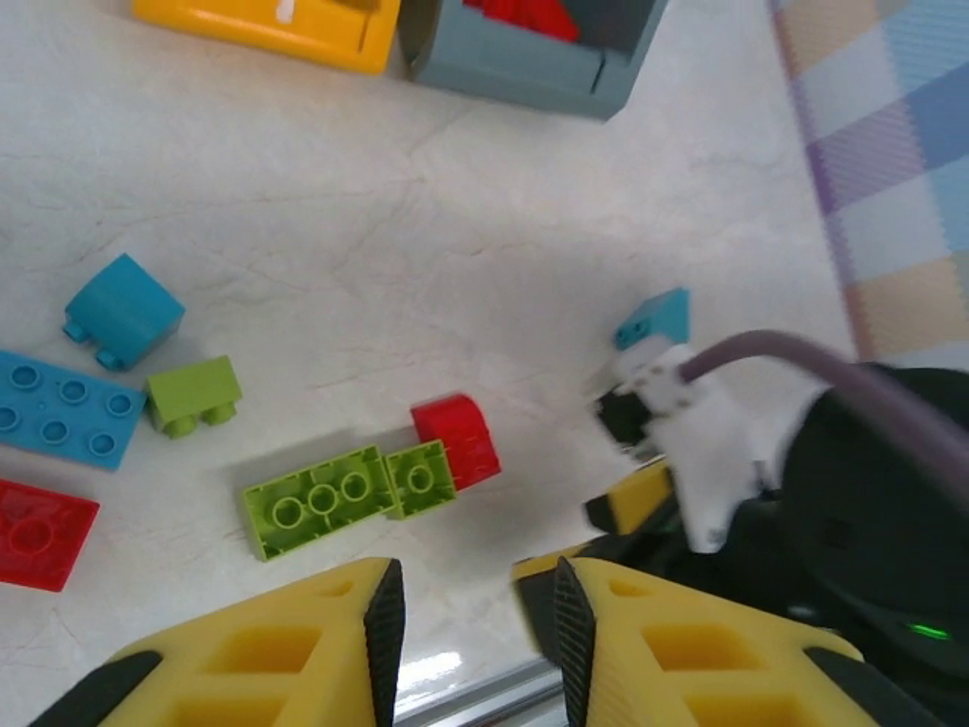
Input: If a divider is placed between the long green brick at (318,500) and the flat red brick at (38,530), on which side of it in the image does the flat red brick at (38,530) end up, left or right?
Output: Left
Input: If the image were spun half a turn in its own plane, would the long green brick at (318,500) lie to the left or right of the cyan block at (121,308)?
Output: Left
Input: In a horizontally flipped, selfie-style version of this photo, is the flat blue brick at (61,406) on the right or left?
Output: Right
